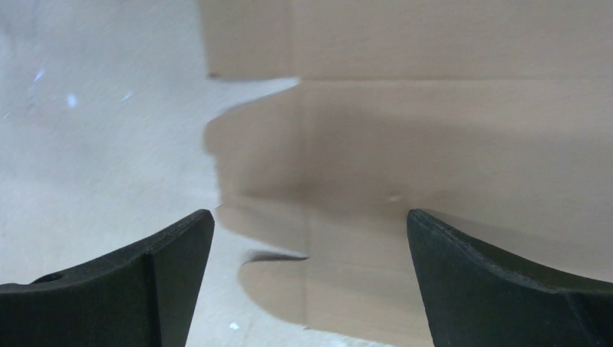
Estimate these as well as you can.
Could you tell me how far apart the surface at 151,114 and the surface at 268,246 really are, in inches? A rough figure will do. 4 in
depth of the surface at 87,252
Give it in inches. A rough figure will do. 9 in
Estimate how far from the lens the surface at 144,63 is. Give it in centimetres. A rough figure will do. 16 cm
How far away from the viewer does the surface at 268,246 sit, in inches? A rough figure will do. 7 in
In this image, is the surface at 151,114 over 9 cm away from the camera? Yes
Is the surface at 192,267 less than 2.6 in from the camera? No
